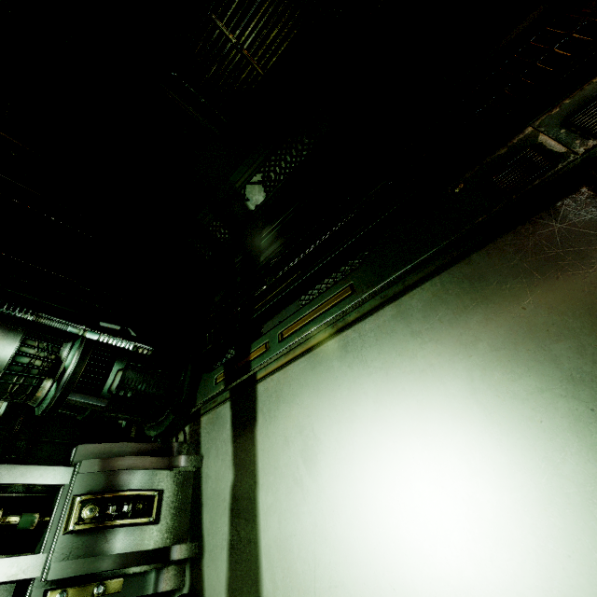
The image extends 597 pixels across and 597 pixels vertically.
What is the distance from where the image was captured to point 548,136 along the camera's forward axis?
4.31 feet

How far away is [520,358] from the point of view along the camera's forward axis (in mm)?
1100

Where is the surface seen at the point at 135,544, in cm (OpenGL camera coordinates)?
(-96, -145, -176)

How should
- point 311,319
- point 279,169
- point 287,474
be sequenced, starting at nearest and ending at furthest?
1. point 287,474
2. point 311,319
3. point 279,169

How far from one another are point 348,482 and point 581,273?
125 centimetres

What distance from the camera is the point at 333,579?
4.06ft

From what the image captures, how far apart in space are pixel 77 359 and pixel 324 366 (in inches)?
66.1

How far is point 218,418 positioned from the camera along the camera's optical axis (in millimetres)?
2248

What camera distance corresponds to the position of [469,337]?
4.10ft

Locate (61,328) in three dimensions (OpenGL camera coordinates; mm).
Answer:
(-1478, -189, -1858)

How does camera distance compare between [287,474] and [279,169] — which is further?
[279,169]

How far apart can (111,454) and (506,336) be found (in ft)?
7.96

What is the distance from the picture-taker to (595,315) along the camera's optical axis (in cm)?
100

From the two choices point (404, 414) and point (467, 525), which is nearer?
point (467, 525)

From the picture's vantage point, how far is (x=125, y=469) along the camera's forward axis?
193cm

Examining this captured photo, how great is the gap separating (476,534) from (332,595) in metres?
0.66

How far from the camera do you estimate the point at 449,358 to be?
127 centimetres

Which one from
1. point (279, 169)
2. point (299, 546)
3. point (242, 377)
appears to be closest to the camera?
point (299, 546)

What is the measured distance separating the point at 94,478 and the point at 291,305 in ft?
5.51

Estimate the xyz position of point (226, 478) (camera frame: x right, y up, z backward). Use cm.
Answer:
(-47, -116, -193)

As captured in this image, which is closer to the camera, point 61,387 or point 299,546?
point 299,546

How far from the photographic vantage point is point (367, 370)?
1.53 metres

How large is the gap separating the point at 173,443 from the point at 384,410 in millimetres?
1677
